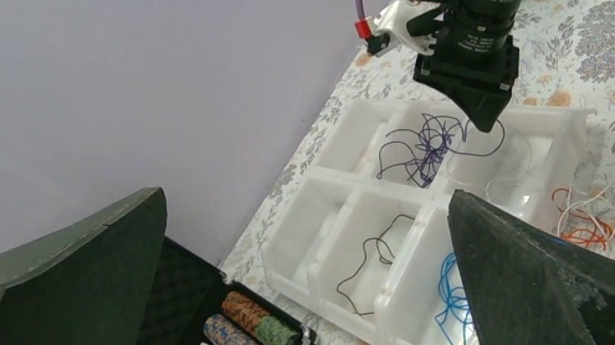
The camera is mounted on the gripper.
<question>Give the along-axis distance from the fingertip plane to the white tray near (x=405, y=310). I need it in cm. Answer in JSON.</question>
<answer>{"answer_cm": 12.3}</answer>
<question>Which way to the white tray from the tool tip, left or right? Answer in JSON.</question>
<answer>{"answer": "right"}</answer>
